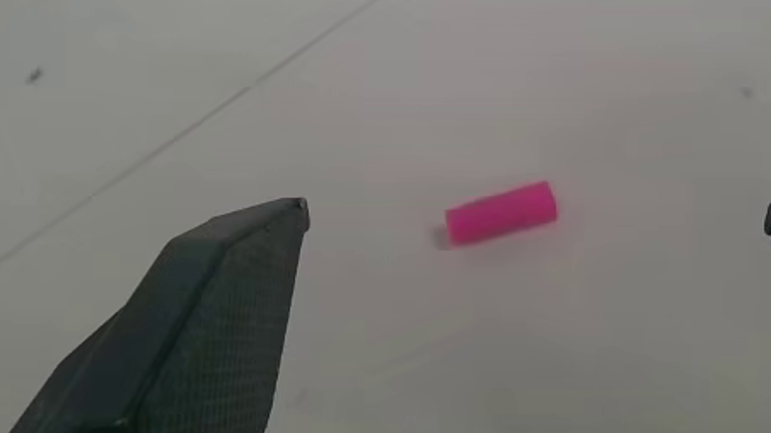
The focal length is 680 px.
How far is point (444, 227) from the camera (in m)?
0.196
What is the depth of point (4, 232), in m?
0.226
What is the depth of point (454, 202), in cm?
20.2
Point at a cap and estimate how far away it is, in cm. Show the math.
Location: (502, 210)
Opposite edges: (448, 230), (554, 199)
Span in the image = sqrt((554 - 448)**2 + (230 - 199)**2) = 110 px
Actual span ~ 3.1 cm
Depth = focal length * actual span / span in the image = 680 * 3.1 / 110 = 19.2 cm
